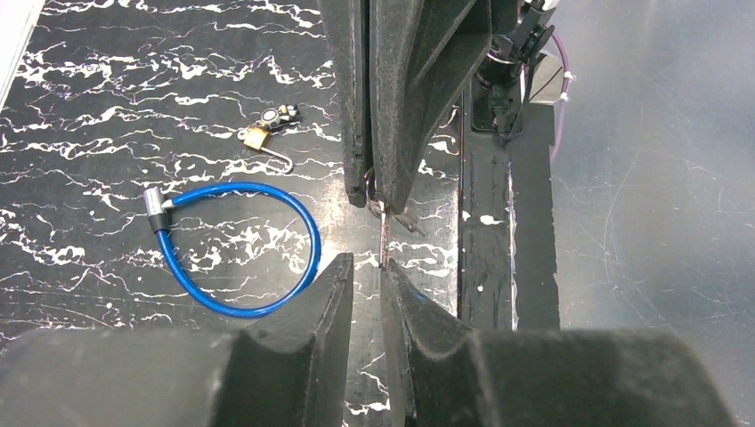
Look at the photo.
The small brass padlock @ (257, 136) lies roughly seventeen inches from the fingertips.
